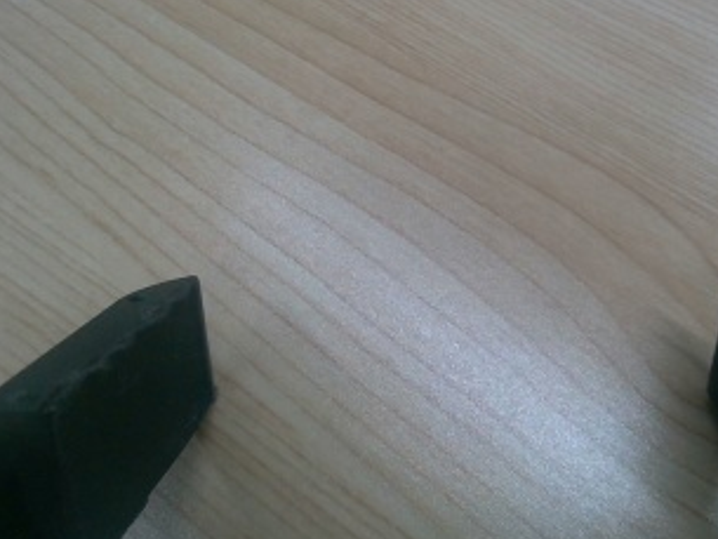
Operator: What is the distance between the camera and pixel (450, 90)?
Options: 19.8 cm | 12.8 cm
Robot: 12.8 cm
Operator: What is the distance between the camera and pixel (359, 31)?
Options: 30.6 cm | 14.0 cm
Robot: 14.0 cm
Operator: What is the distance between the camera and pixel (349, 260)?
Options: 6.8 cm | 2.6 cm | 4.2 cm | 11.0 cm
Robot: 11.0 cm
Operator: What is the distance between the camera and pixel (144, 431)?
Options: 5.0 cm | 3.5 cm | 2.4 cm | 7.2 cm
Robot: 7.2 cm
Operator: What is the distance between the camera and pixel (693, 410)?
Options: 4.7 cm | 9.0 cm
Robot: 9.0 cm
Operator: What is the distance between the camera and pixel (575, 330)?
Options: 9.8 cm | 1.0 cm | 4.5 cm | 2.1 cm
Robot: 9.8 cm
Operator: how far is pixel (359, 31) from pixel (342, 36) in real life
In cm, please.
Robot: 0.5 cm
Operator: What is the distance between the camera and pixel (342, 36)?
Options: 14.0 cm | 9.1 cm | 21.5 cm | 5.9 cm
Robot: 14.0 cm
